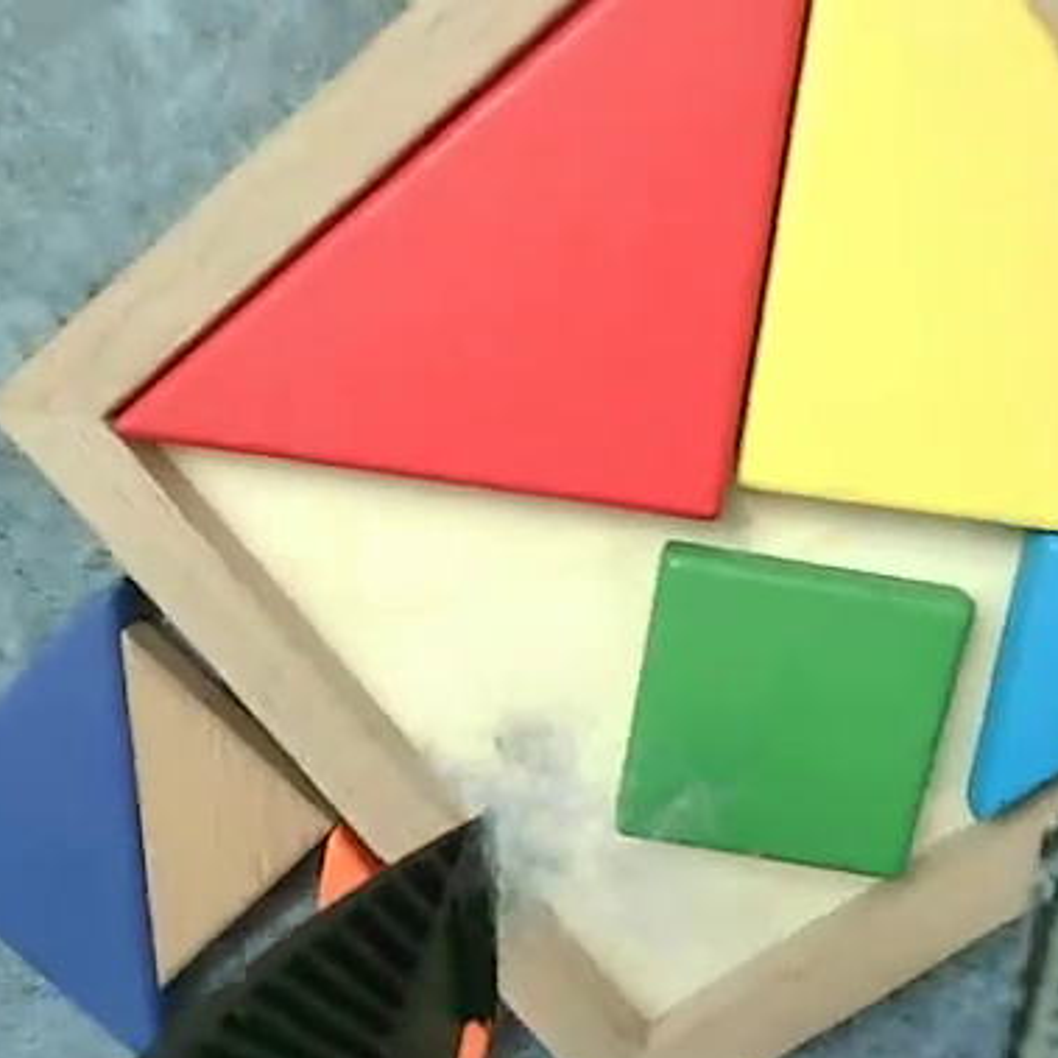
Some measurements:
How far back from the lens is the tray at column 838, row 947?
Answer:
15.9 centimetres
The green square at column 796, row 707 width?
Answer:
3.6 centimetres
